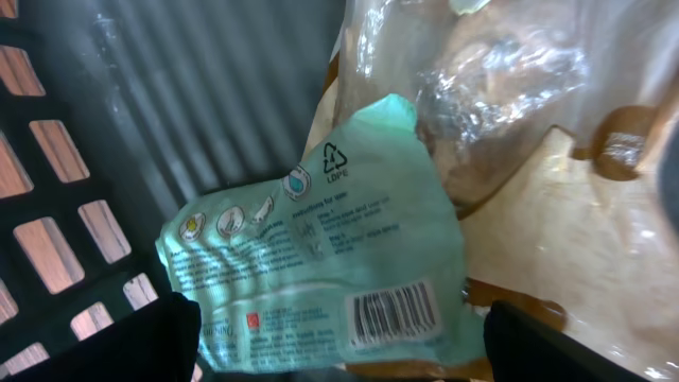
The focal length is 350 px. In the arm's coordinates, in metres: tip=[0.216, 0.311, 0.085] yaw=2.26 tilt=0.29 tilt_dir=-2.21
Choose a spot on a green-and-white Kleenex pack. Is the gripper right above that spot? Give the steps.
Green-and-white Kleenex pack: at (314, 259)
Going straight down, the gripper lands at: (340, 293)
Gap right in the picture ≈ -0.009 m
Gap up in the picture ≈ 0.008 m
Picture right, in the arm's axes = (cos(yaw), sin(yaw)) = (cos(2.26), sin(2.26)) = (-0.636, 0.772)
Picture up, in the arm's axes = (-sin(yaw), cos(yaw)) = (-0.772, -0.636)
Move = gap right × picture right + gap up × picture up = -0.009 × (-0.636, 0.772) + 0.008 × (-0.772, -0.636) = (0.000, -0.012) m
Goal = tip + move = (0.216, 0.311) + (0.000, -0.012) = (0.216, 0.299) m
Distance to move = √(0.000² + (-0.012)²) = 0.012 m
Lined up (within 0.02 m)? 0.012 < 0.02, so yes
